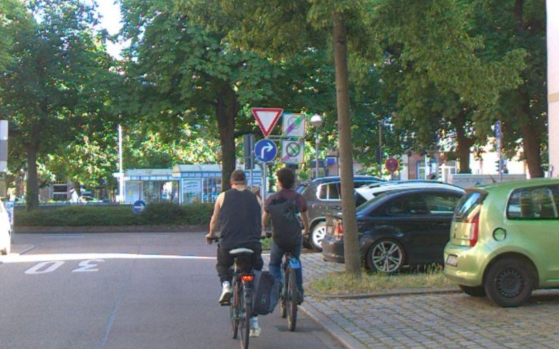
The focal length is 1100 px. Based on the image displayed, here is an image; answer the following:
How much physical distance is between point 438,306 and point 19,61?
33.7 m

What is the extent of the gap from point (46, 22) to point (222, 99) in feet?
27.4

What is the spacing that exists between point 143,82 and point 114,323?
105 feet

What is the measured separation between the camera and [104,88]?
4418 cm

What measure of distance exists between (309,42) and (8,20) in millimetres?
23375

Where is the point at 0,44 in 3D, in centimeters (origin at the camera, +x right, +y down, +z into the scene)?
(-962, -427, 3748)

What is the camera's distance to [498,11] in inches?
1486

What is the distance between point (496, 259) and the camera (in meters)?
13.7

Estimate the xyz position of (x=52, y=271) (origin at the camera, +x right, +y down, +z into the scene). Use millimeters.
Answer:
(-4513, 1838, 21672)

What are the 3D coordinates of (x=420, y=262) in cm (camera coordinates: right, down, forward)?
(237, 142, 1895)

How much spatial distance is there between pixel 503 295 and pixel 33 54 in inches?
1446

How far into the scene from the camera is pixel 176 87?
46358 millimetres

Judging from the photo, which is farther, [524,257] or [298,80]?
[298,80]

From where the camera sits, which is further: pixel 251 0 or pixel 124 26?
pixel 124 26

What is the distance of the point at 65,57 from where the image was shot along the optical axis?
49.5 metres

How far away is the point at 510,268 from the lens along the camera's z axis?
13663 mm

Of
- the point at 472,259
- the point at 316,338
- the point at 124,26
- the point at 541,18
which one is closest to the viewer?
the point at 316,338

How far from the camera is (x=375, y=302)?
14.6m

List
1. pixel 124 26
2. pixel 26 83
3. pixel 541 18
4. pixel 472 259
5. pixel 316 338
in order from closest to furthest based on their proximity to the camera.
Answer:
pixel 316 338
pixel 472 259
pixel 541 18
pixel 26 83
pixel 124 26

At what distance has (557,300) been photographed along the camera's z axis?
1383 cm

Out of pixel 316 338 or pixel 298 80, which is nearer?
pixel 316 338

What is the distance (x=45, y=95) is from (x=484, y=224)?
1314 inches

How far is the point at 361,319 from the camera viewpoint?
13.0 meters
